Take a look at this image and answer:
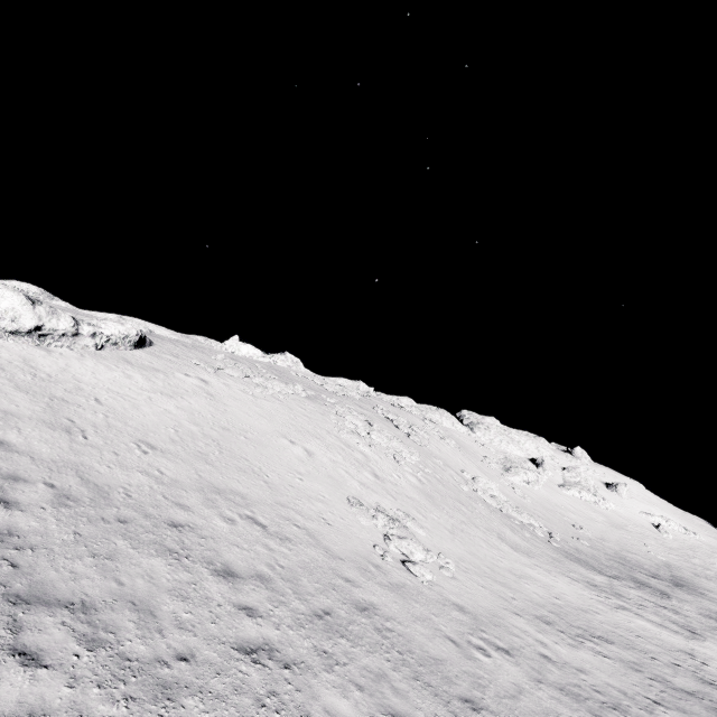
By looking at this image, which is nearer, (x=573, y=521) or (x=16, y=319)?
(x=16, y=319)

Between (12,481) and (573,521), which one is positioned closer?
(12,481)

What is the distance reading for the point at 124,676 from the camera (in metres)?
5.67

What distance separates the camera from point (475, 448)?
186 feet

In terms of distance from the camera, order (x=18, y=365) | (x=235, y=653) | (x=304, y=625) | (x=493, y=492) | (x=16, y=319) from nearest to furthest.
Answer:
1. (x=235, y=653)
2. (x=304, y=625)
3. (x=18, y=365)
4. (x=16, y=319)
5. (x=493, y=492)

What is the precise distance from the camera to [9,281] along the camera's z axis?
33906 millimetres

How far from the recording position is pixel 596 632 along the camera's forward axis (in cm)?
1630

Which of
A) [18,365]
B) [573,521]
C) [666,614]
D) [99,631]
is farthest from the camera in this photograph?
[573,521]

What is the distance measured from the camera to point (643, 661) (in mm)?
15109

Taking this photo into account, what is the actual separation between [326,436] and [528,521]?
2082cm

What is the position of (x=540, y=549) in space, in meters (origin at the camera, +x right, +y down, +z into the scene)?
(13.10, 13.74, 25.80)

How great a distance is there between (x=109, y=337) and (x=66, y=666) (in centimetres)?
2058

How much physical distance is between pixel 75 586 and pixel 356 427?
23.0 meters

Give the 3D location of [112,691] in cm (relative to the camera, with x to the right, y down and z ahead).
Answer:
(-368, 499, 536)

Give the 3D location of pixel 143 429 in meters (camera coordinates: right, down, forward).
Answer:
(-8.95, 2.97, 14.96)

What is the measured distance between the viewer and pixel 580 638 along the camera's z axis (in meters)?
15.2

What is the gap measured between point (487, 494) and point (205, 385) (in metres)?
25.5

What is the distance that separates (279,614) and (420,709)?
146 inches

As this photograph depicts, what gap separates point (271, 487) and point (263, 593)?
20.4ft

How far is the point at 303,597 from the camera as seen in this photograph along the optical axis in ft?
31.9

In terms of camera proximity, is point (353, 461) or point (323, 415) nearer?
point (353, 461)

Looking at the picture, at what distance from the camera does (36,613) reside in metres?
5.98

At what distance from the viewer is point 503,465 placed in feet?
180
